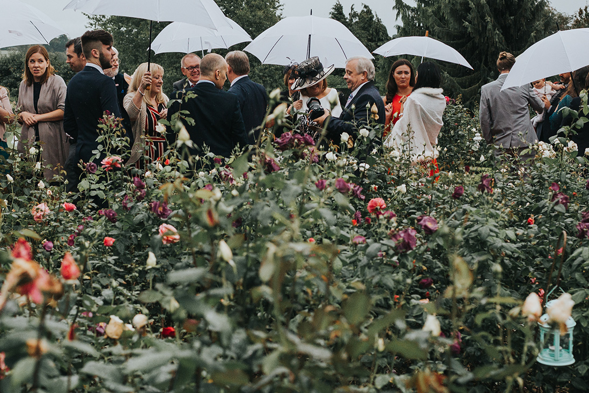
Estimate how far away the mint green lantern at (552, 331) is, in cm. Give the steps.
Edge pixels: (556, 299), (555, 366)
Physical size ~ 22.0 cm
Size in the image = sqrt((556 - 555)**2 + (366 - 299)**2) = 67 px
Focal length ~ 770 px
Distance from the camera = focal length * physical size / size in the image = 770 * 22.0 / 67 = 252.8 cm
